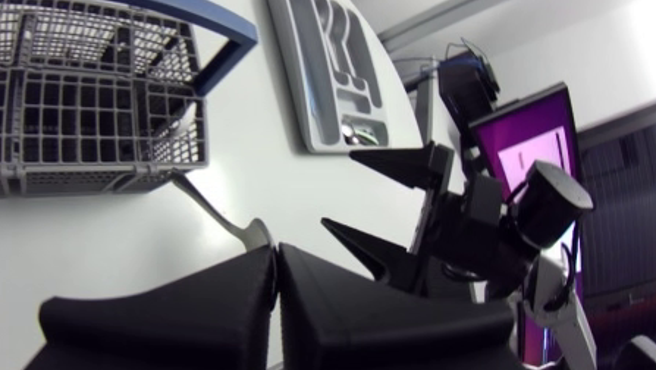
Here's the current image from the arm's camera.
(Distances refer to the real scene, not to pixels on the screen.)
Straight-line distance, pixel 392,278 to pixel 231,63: 21cm.
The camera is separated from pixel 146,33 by 24cm.
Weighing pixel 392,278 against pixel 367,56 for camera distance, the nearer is pixel 392,278.
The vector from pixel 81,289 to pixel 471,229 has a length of 35cm.
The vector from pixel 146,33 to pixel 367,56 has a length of 60cm.
